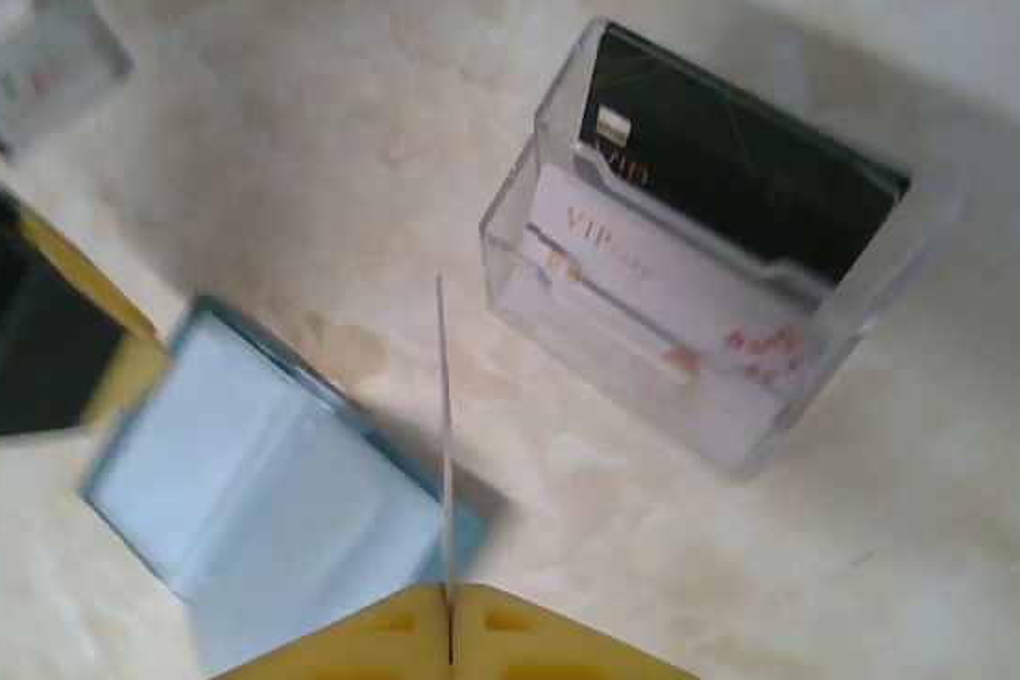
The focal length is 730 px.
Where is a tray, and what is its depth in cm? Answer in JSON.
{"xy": [727, 250], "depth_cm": 18.8}
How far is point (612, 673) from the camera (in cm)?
6.8
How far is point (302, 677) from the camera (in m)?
0.069
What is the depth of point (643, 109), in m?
0.200
